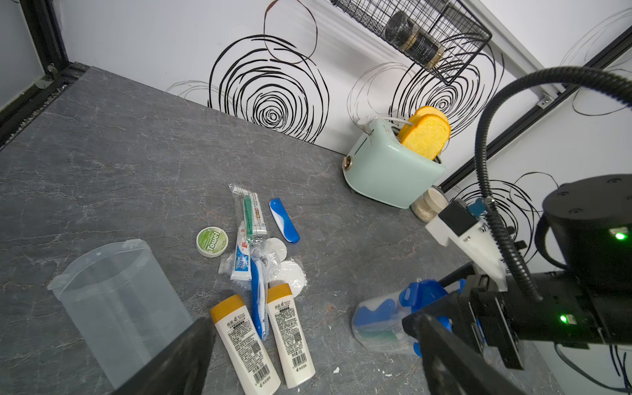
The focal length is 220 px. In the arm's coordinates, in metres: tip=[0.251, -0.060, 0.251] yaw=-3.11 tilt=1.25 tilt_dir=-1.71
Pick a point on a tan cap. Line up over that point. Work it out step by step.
Tan cap: pixel (224, 307)
Spot straight below the gripper: (216, 381)
Gap right in the picture ≈ -0.012 m (measured in the arm's xy plane; from this camera angle, the point appears right of the landing spot)
Gap up in the picture ≈ 0.069 m
Picture right, in the arm's axes = (cos(yaw), sin(yaw)) = (cos(-3.11), sin(-3.11)) = (-1.000, -0.032)
Picture up, in the arm's axes = (-sin(yaw), cos(yaw)) = (0.032, -1.000)
Move = gap right * picture right + gap up * picture up = -0.012 * (-1.000, -0.032) + 0.069 * (0.032, -1.000) = (0.014, -0.069) m
New position = tip + move = (0.251, -0.060) + (0.014, -0.069) = (0.265, -0.129) m
Distance to move = sqrt(0.014^2 + (-0.069)^2) = 0.070 m
Lined up before the move (within 0.02 m)? 0.070 >= 0.02, so no
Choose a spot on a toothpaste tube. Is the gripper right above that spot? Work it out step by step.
Toothpaste tube: pixel (240, 273)
Spot straight below the gripper: (216, 381)
Gap right in the picture ≈ -0.002 m
Gap up in the picture ≈ 0.114 m
Picture right, in the arm's axes = (cos(yaw), sin(yaw)) = (cos(-3.11), sin(-3.11)) = (-1.000, -0.032)
Picture up, in the arm's axes = (-sin(yaw), cos(yaw)) = (0.032, -1.000)
Move = gap right * picture right + gap up * picture up = -0.002 * (-1.000, -0.032) + 0.114 * (0.032, -1.000) = (0.006, -0.114) m
New position = tip + move = (0.251, -0.060) + (0.006, -0.114) = (0.257, -0.174) m
Distance to move = sqrt(0.006^2 + (-0.114)^2) = 0.114 m
Lined up (within 0.02 m)? 0.114 >= 0.02, so no
